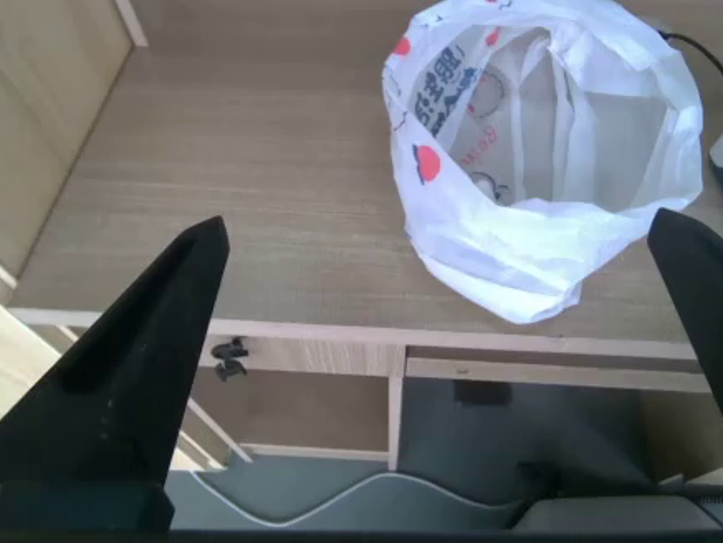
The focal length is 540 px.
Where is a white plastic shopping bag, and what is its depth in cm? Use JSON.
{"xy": [543, 129], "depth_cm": 51.9}
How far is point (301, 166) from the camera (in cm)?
49.2
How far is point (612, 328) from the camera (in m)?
0.414
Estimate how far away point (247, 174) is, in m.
0.483
